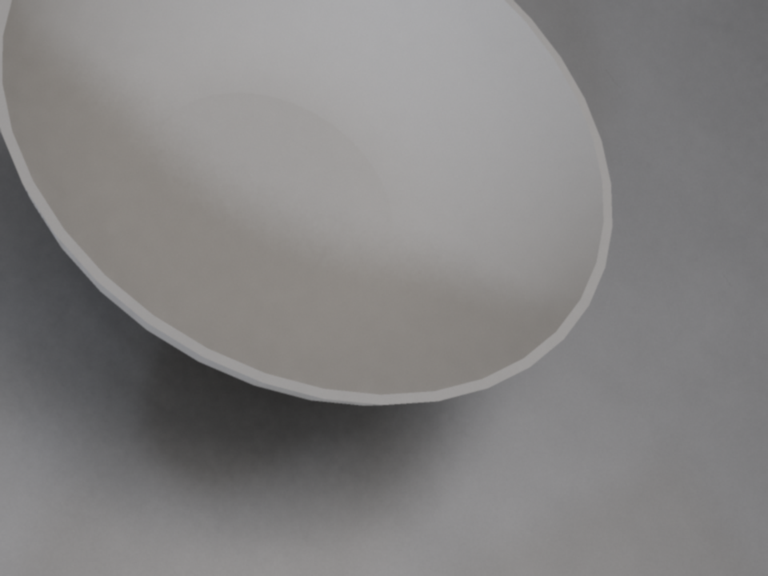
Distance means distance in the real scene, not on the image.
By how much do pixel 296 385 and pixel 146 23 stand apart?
148 millimetres

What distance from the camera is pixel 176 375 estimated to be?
477mm

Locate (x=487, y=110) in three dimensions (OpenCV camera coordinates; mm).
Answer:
(33, -57, 548)

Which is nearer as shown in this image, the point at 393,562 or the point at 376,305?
the point at 393,562

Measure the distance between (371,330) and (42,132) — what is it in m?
0.11

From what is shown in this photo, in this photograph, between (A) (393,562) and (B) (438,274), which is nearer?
(A) (393,562)

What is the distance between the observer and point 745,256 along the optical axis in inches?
23.43

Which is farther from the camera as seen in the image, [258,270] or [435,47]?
[435,47]

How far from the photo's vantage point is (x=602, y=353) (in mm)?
545

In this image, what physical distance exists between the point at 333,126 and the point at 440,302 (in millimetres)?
72

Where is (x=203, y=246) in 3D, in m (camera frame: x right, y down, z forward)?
(-0.053, -0.012, 0.500)

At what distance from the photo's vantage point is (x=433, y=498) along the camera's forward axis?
1.605 feet

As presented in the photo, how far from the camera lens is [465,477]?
498 millimetres

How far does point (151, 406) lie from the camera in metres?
0.47

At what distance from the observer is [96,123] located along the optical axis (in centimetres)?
50.3

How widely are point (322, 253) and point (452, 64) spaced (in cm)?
8.3

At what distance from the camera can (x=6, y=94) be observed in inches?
17.72
